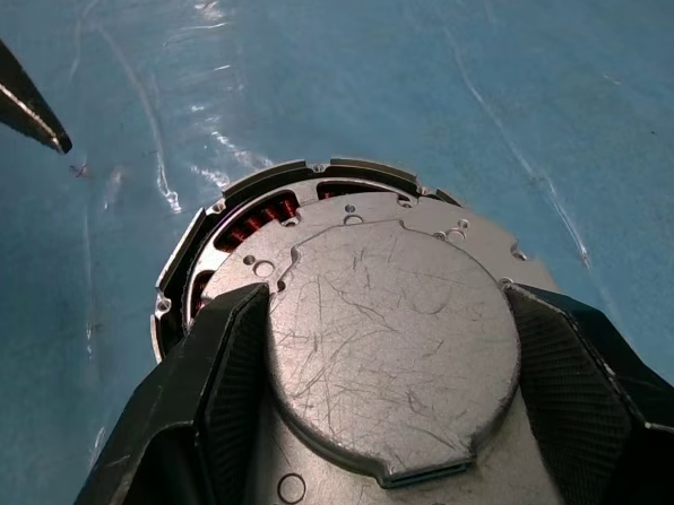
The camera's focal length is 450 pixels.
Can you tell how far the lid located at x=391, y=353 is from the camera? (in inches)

3.4

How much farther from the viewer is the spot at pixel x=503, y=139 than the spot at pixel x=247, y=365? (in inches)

4.3

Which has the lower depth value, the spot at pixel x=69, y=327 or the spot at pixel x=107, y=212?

spot at pixel x=69, y=327

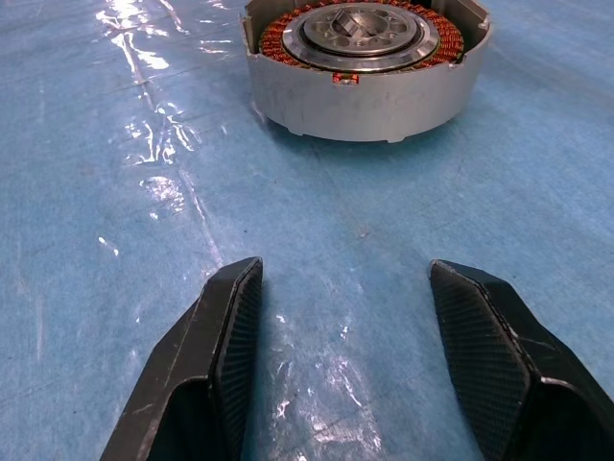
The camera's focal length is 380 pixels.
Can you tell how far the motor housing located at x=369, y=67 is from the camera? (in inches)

4.9

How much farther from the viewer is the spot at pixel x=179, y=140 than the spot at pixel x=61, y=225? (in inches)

1.0

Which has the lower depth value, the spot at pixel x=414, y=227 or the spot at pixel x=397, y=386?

spot at pixel x=397, y=386

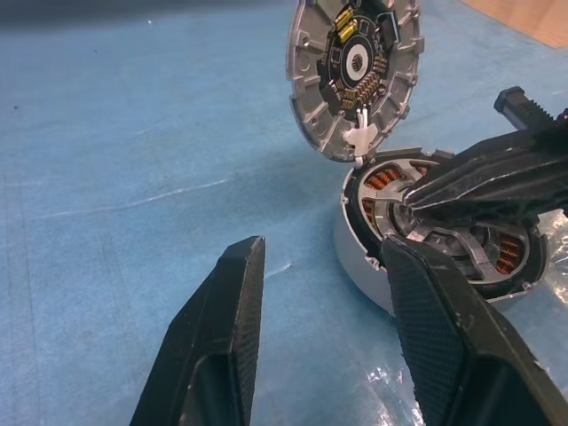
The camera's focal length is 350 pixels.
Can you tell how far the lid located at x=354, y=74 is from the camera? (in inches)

6.2

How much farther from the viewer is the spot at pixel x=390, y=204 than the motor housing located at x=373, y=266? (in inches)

0.8

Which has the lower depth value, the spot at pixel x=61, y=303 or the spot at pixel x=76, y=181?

spot at pixel x=61, y=303

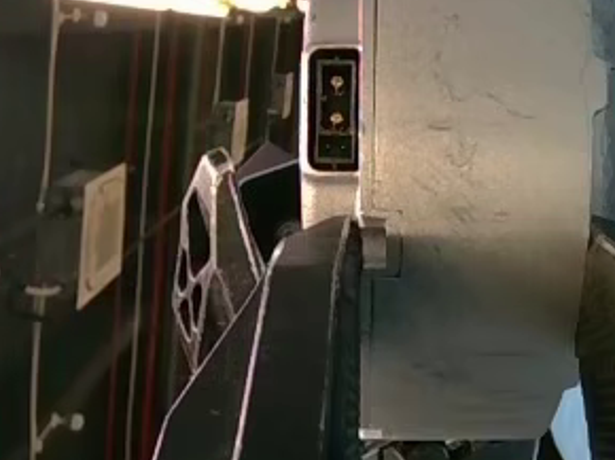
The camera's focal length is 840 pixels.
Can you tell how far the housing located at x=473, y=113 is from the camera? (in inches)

3.6

